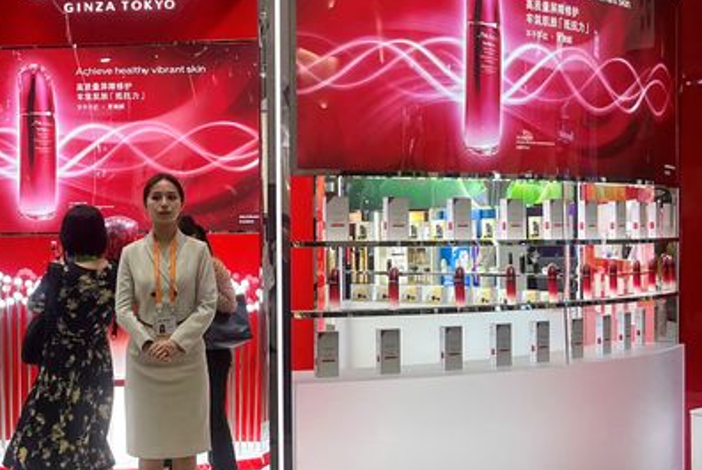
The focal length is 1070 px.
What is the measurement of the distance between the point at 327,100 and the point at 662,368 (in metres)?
2.16

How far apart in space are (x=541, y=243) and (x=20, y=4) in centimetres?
333

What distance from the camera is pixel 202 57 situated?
593cm

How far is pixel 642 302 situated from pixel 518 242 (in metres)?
0.98

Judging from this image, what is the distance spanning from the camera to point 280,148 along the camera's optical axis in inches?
145

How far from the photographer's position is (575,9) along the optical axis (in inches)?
184

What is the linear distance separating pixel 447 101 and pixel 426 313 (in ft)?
2.68

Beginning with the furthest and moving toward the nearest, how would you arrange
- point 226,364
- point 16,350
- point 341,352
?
1. point 16,350
2. point 226,364
3. point 341,352

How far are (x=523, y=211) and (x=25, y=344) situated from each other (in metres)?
2.07

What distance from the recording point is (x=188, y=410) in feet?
12.5

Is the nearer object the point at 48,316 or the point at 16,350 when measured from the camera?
the point at 48,316

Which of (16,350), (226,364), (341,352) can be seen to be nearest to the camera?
(341,352)

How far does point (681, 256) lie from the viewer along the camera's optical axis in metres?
5.25

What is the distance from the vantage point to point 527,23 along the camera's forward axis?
14.6 ft

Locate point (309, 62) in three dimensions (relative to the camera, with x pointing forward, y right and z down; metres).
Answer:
(3.82, -0.15, -0.60)

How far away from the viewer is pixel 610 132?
483cm

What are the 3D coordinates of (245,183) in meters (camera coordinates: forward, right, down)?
(5.97, -0.59, -0.29)

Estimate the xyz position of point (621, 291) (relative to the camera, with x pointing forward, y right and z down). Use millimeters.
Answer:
(4903, 1200, 258)

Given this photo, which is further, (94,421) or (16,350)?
(16,350)

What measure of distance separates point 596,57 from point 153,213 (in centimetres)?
211

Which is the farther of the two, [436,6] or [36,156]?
[36,156]

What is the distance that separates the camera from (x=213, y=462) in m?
4.92

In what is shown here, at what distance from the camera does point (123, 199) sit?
19.4 ft
